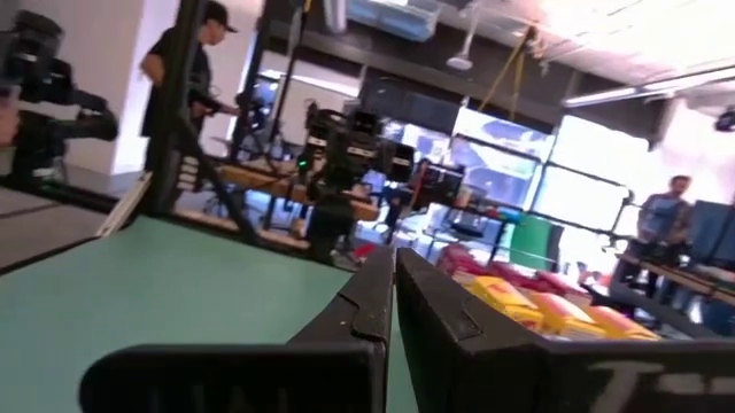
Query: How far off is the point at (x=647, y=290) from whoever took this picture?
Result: It's about 3.6m away.
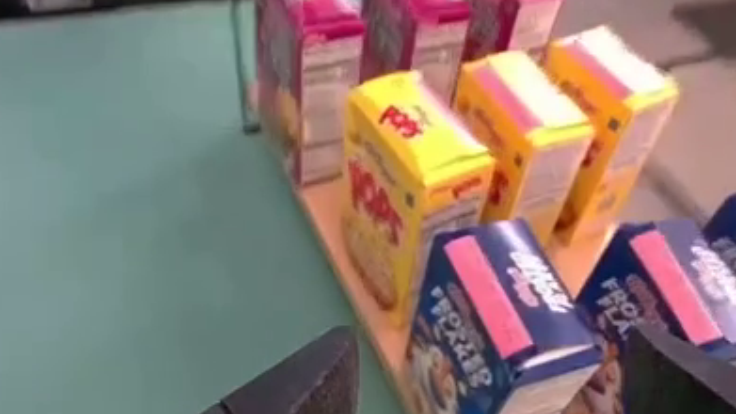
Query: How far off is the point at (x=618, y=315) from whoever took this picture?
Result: It's about 0.3m away.
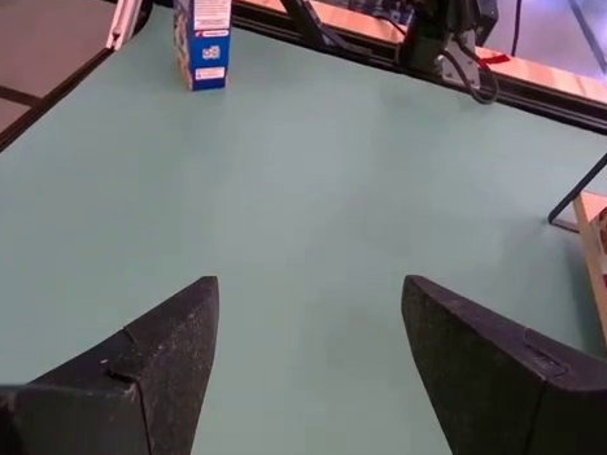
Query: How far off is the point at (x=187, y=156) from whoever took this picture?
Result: It's about 0.4m away.
